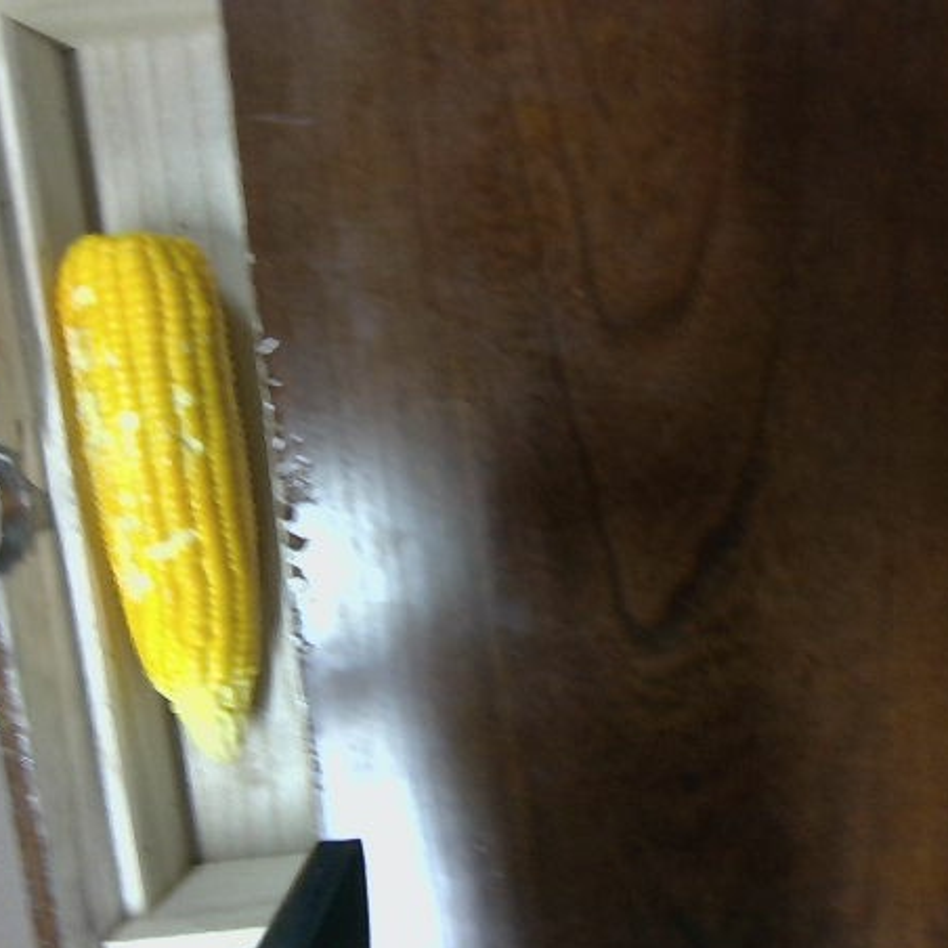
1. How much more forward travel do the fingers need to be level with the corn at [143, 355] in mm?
151 millimeters
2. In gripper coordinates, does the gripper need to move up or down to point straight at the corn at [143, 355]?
up
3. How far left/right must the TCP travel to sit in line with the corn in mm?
left: 149 millimeters
